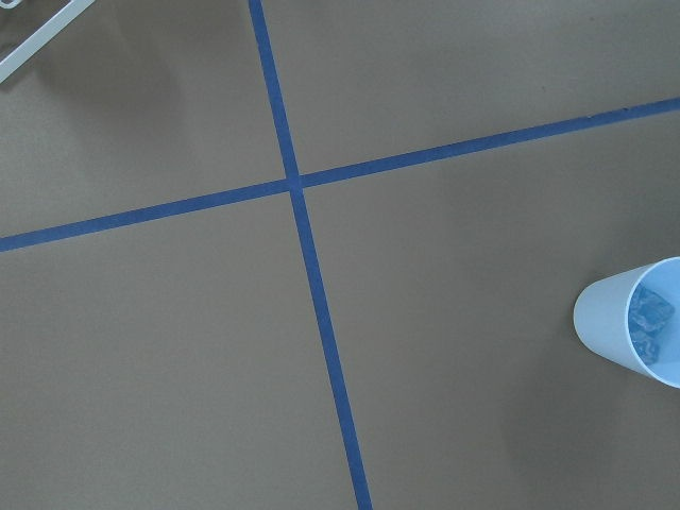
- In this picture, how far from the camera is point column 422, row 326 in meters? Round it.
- approximately 0.36 metres
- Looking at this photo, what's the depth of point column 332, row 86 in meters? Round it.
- approximately 0.38 metres
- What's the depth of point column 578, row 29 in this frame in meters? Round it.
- approximately 0.39 metres
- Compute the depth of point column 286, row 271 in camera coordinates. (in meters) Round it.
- approximately 0.36 metres
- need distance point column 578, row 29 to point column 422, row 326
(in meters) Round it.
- approximately 0.26 metres
